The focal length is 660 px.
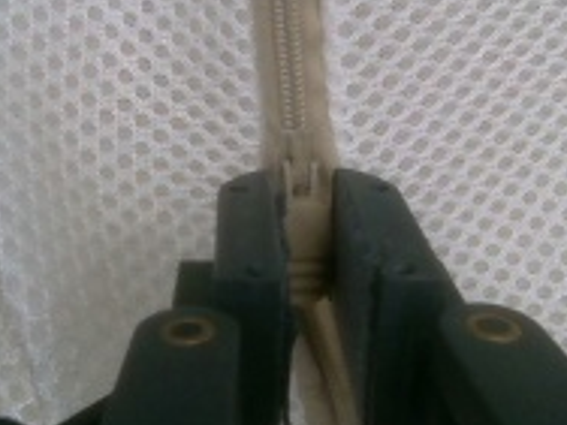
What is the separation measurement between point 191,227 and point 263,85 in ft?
0.082

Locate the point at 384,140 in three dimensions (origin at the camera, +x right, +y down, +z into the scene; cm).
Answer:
(1.6, -1.2, 10.8)

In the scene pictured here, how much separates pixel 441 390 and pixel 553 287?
0.045 metres

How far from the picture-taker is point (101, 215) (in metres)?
0.099

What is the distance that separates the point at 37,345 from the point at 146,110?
0.142ft

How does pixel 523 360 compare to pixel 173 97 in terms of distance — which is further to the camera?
pixel 173 97

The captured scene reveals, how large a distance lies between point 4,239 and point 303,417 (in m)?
0.061

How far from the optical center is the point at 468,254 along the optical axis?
0.107 metres

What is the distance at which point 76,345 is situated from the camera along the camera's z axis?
102 millimetres

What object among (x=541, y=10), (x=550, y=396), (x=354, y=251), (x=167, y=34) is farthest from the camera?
(x=541, y=10)

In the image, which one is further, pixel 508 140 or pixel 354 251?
pixel 508 140

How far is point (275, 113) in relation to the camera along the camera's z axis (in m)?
0.101

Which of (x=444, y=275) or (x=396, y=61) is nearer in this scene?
(x=444, y=275)

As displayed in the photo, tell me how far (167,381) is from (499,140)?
75 millimetres

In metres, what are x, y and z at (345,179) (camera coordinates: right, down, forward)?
(0.009, -0.005, 0.094)

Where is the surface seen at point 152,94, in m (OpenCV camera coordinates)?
(-0.021, -0.019, 0.101)

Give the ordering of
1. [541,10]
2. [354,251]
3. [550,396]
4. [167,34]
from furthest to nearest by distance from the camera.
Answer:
[541,10]
[167,34]
[354,251]
[550,396]

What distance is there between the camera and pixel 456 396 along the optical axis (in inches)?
2.55

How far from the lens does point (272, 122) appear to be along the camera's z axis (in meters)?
0.102

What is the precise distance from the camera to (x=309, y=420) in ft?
0.322

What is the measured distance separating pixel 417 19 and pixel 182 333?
6.9cm

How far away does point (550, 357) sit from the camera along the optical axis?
6.5cm

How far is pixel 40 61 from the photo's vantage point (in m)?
0.115
